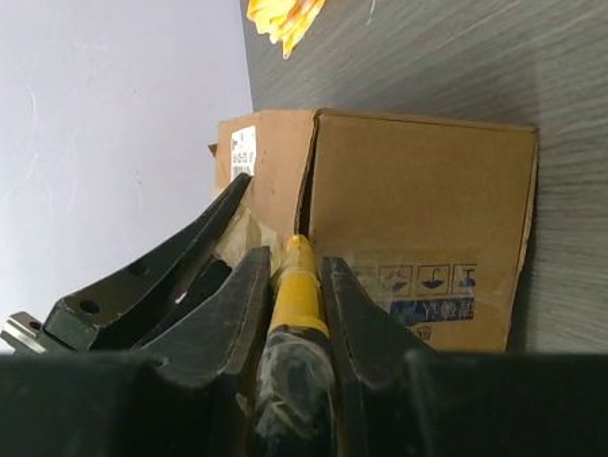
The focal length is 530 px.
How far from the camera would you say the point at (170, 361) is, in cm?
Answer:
About 7.3 centimeters.
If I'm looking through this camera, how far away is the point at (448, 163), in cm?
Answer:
Maybe 19.1 centimeters.
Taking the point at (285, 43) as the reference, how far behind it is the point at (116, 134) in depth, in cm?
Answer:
About 23.4 centimeters.
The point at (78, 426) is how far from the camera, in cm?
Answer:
Approximately 3.2 centimeters.
